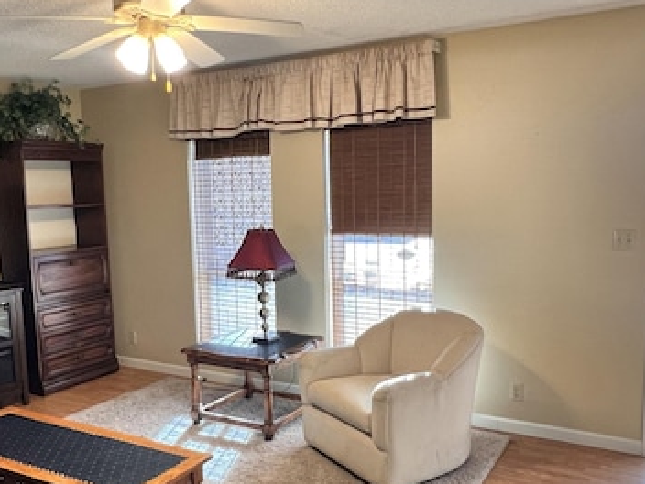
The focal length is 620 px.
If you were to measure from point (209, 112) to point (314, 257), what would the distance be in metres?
1.35

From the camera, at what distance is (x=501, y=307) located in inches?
152

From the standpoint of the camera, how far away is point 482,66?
380cm

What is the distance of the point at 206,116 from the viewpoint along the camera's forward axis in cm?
468

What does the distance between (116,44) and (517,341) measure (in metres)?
3.00

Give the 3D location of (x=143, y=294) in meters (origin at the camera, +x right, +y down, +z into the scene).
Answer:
(-1.54, 0.45, 5.26)

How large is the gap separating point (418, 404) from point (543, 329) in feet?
3.68

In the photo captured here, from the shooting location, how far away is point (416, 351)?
142 inches

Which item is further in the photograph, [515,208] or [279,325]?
[279,325]

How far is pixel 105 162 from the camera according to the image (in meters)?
5.28

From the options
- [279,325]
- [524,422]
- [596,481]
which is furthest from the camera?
[279,325]

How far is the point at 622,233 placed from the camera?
139 inches

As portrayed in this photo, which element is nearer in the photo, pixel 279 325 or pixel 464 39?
pixel 464 39

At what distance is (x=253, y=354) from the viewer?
383 centimetres

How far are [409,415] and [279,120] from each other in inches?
89.7

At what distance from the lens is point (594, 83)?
3.53 meters

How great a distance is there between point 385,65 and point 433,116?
1.45 ft

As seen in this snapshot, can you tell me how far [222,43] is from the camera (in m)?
3.91

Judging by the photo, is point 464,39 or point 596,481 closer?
point 596,481

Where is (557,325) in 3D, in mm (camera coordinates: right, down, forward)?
(1370, 494, 3706)

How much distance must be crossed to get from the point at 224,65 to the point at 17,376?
2725 millimetres

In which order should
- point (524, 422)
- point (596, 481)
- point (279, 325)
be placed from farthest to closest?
1. point (279, 325)
2. point (524, 422)
3. point (596, 481)

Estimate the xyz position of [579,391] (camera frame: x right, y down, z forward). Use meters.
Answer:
(1.49, 0.87, 3.67)
